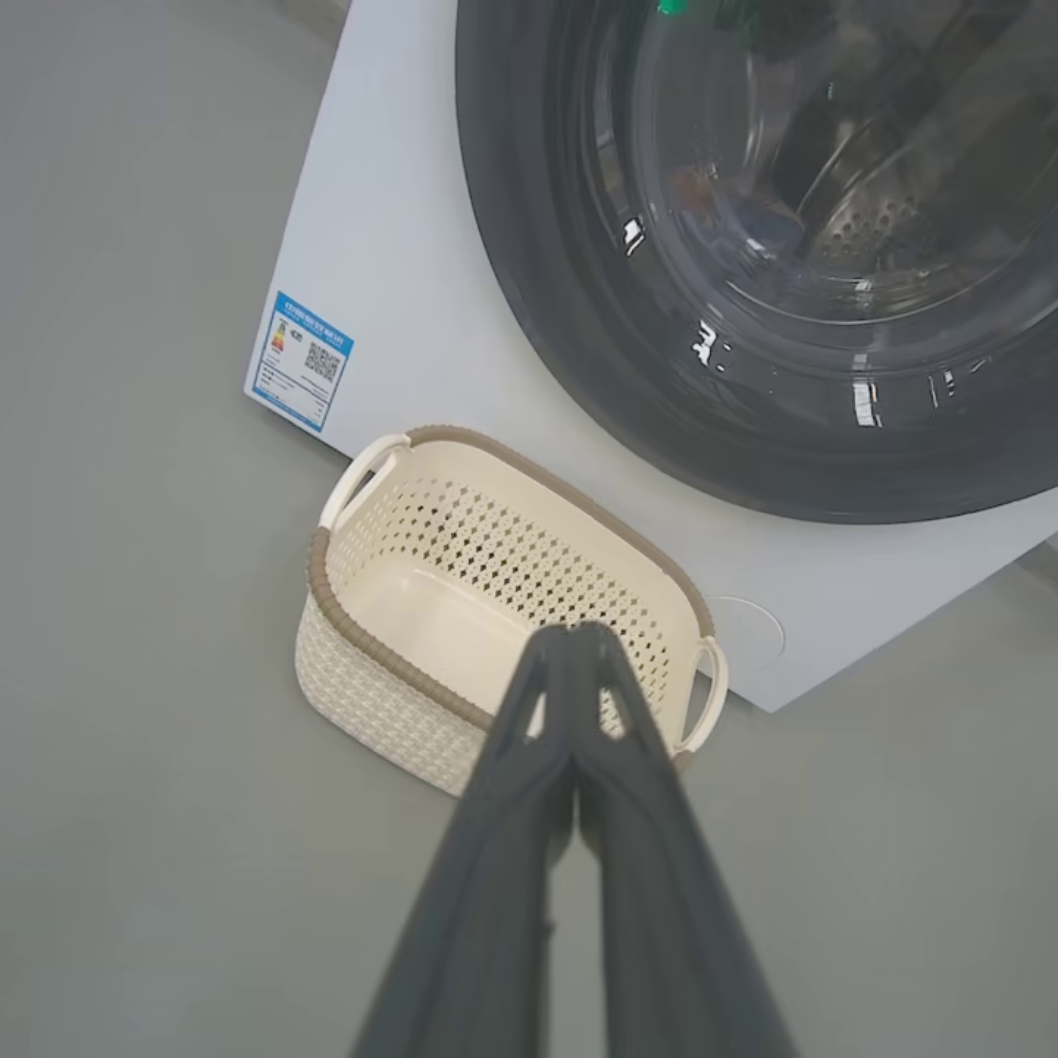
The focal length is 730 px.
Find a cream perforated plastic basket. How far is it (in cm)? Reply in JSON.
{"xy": [466, 553], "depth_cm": 60.8}
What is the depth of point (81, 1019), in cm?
33.2
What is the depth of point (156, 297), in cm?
63.9
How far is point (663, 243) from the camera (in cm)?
46.3
